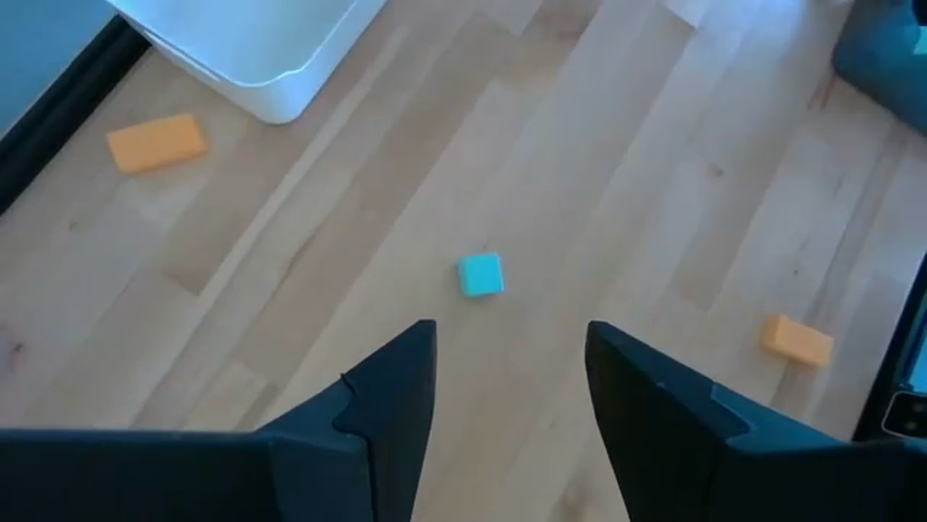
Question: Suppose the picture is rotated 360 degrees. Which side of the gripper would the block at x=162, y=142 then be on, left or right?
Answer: left

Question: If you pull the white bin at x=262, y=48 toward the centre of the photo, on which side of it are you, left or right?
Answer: right

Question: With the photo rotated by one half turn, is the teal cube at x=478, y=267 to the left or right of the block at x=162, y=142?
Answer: left

